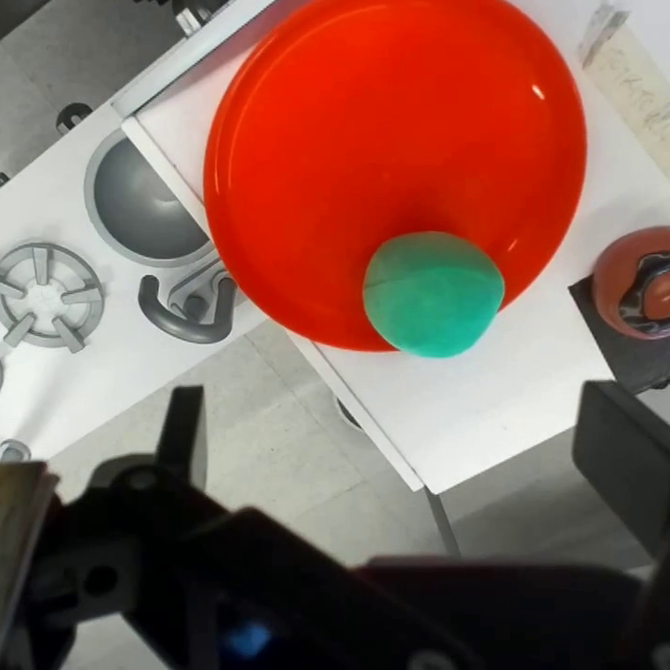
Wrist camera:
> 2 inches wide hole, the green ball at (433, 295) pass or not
no
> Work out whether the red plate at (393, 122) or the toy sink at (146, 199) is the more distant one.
toy sink
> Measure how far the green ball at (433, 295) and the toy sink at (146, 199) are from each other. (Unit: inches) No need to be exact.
21
